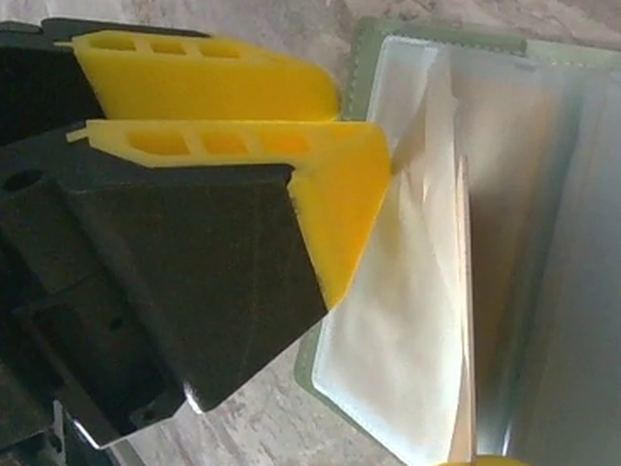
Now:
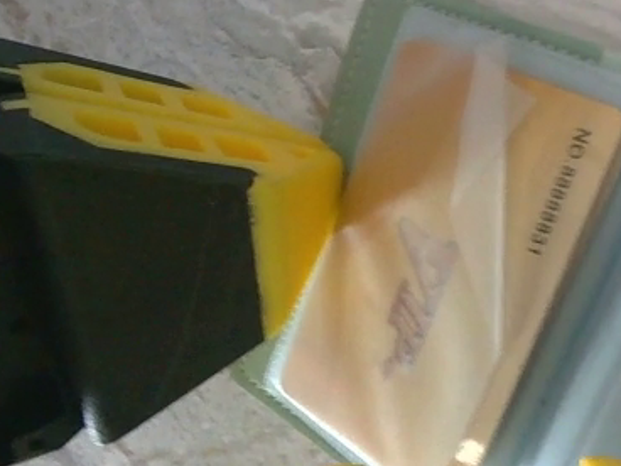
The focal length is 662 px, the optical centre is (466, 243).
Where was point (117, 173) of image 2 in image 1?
moved
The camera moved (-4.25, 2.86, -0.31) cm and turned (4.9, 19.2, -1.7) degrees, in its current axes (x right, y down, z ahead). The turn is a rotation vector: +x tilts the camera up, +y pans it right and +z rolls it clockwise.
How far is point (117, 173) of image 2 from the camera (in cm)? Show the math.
Same point in image 1: it moved, so can't triangulate
Depth: about 9.9 cm
